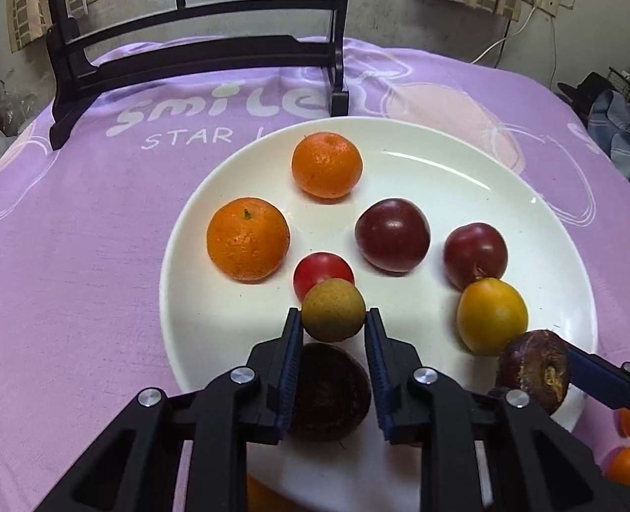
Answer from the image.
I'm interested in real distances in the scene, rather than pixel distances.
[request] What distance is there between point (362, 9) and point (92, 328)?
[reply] 0.990 m
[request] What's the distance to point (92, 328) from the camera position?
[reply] 0.147 m
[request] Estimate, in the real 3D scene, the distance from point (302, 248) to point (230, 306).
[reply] 0.055 m
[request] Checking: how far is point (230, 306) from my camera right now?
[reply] 0.156 m
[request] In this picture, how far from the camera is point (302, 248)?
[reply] 0.182 m
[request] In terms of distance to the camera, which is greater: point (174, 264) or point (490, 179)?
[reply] point (490, 179)
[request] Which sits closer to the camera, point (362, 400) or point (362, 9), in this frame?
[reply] point (362, 400)
